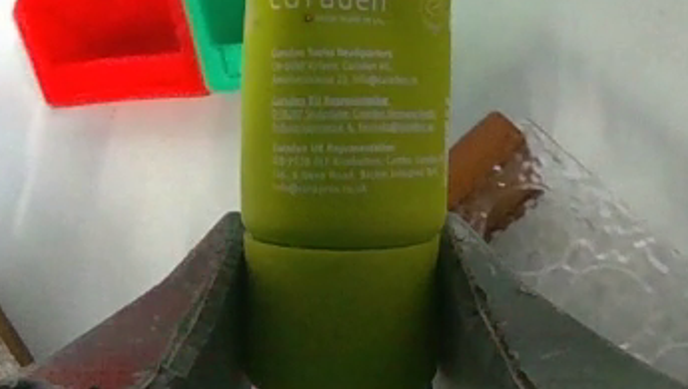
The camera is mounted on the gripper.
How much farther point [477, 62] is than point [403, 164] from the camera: 14.7 in.
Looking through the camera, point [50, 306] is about 20.9 in away.
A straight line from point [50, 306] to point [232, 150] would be 5.8 in long.
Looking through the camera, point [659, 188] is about 17.0 in away.
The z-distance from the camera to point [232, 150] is 20.7 in.
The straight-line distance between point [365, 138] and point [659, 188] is 13.9 in.
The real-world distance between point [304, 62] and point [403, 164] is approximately 0.8 in.
